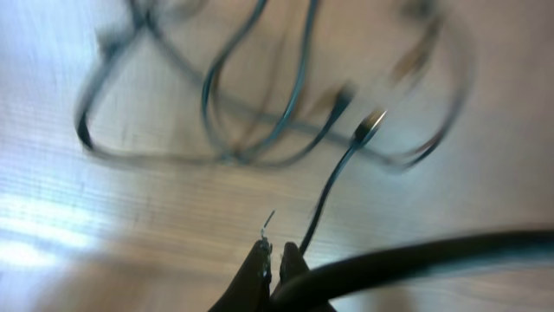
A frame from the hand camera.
The depth of point (166, 258) minus the depth of point (170, 59) comes out to 4 cm.
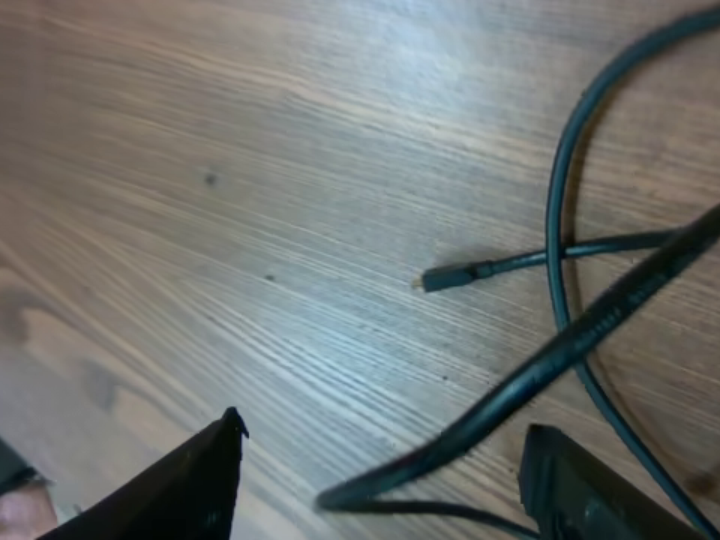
The depth of point (618, 467) minus the depth of point (623, 27) comes out to 3 cm.
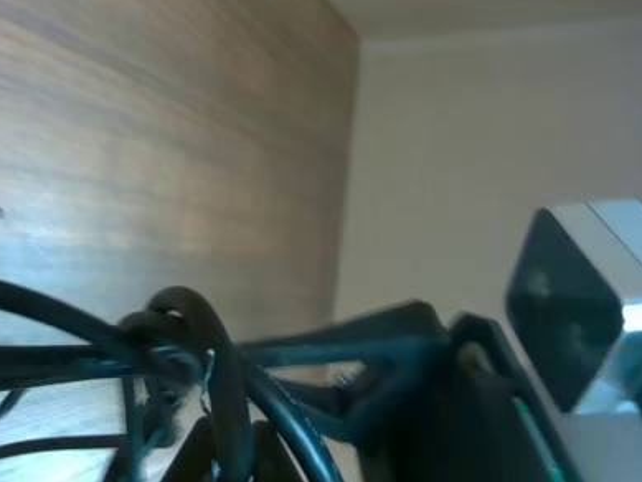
The depth of point (319, 177) minus the depth of point (51, 170) comes out to 47 cm.
